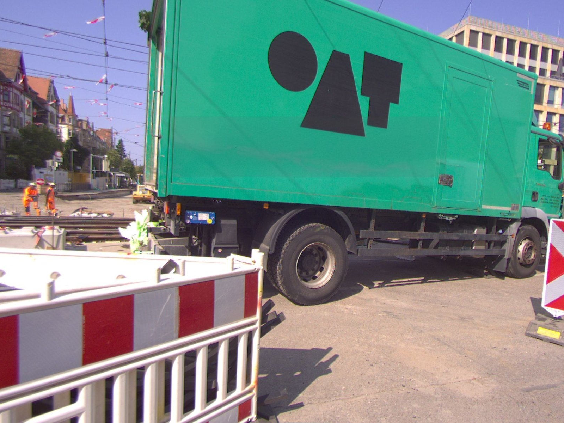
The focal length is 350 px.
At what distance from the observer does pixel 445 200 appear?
538 centimetres

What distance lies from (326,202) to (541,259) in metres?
2.81

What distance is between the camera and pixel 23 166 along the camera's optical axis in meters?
48.6

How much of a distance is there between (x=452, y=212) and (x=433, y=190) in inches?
66.3

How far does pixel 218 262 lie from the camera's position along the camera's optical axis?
608 cm

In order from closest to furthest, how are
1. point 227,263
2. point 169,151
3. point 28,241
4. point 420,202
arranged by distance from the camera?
1. point 169,151
2. point 420,202
3. point 227,263
4. point 28,241

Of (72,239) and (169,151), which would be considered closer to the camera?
(169,151)

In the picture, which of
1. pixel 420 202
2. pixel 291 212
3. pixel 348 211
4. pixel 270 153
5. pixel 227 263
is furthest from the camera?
pixel 227 263

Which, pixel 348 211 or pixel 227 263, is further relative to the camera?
pixel 227 263

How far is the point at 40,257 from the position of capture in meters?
5.97

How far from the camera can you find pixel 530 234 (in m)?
4.24

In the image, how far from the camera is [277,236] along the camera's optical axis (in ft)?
14.2

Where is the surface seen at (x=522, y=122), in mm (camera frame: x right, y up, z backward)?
(4324, 1533, -6063)

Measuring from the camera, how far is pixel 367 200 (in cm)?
508

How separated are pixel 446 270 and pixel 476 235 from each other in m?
0.78

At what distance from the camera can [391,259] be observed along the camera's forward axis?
22.9ft

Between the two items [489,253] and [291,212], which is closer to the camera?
[291,212]

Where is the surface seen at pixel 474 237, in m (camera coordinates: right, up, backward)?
(2.93, -0.38, -5.14)

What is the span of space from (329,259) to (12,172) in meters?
56.2

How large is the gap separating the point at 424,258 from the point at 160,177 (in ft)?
18.4

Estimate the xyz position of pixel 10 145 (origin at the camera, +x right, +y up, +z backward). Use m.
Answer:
(-40.08, 9.37, -53.21)

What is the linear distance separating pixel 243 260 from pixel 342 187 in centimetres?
262

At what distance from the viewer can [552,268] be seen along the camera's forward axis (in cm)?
399
